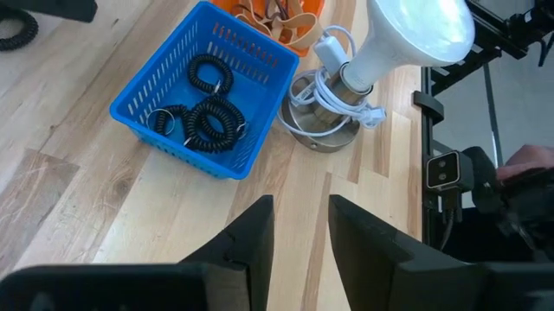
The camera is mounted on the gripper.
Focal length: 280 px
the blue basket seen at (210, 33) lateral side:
left
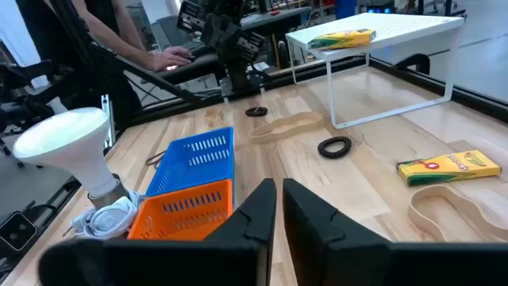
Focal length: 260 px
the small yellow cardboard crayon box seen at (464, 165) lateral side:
right
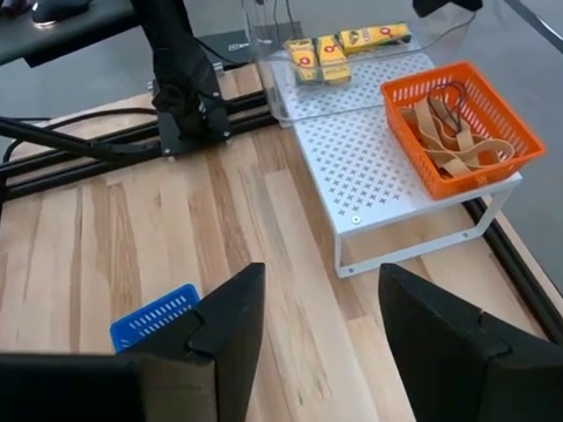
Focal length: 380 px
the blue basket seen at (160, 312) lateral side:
left
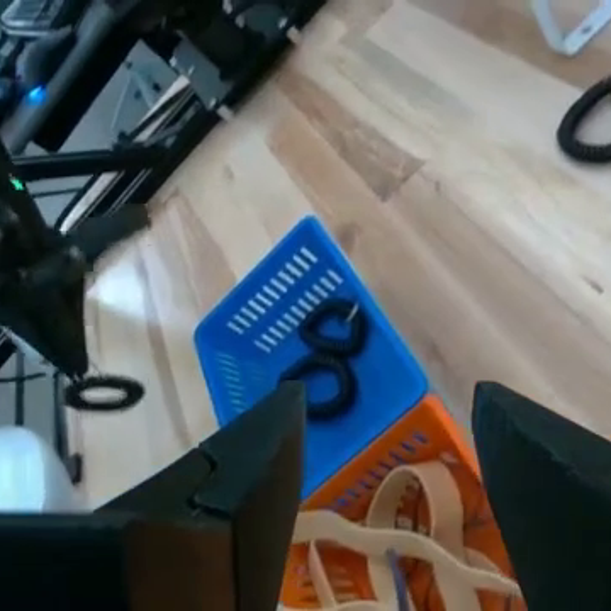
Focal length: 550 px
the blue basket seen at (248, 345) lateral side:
left
